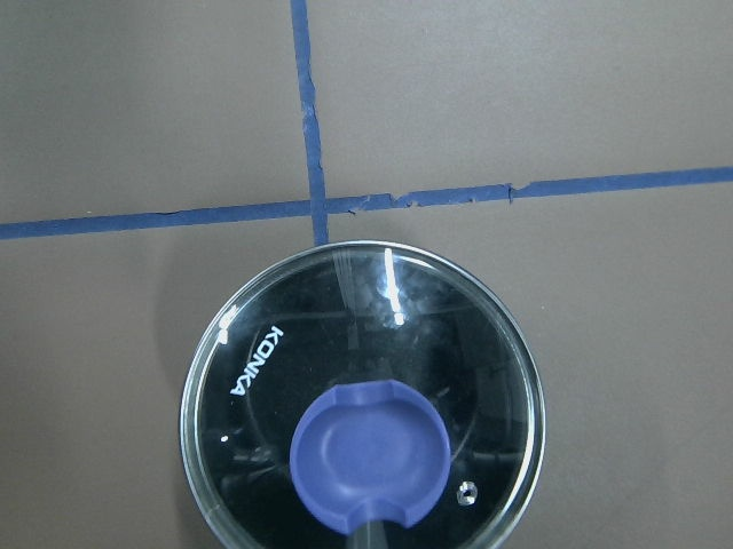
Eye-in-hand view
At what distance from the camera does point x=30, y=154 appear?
338 mm
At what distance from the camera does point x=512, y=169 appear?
348 mm
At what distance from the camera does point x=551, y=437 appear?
350 mm
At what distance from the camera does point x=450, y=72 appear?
347 mm
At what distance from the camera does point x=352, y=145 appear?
345 mm
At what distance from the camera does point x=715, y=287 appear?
353 mm
